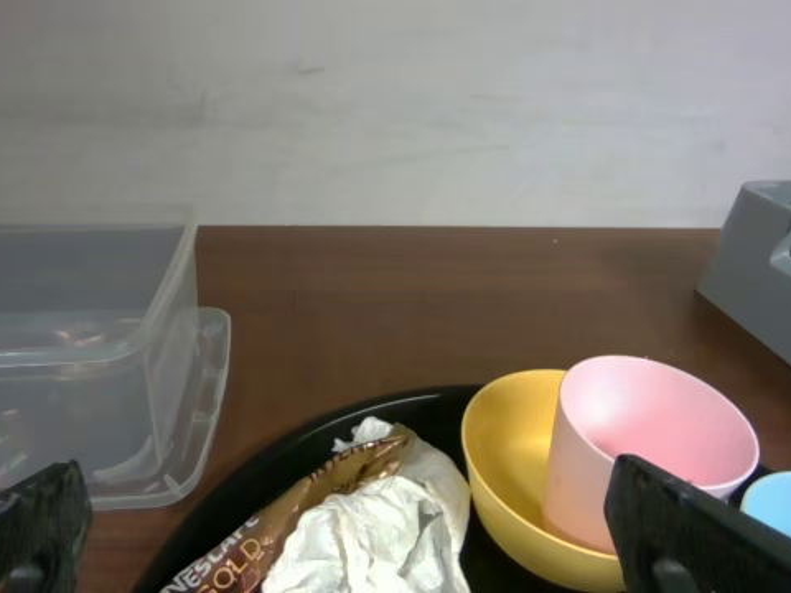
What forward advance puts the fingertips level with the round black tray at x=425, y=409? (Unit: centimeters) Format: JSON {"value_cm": 20.2}
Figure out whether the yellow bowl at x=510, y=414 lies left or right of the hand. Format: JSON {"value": "right"}
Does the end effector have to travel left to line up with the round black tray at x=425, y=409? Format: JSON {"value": false}
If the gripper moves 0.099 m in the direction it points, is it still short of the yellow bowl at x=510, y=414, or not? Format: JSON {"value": true}
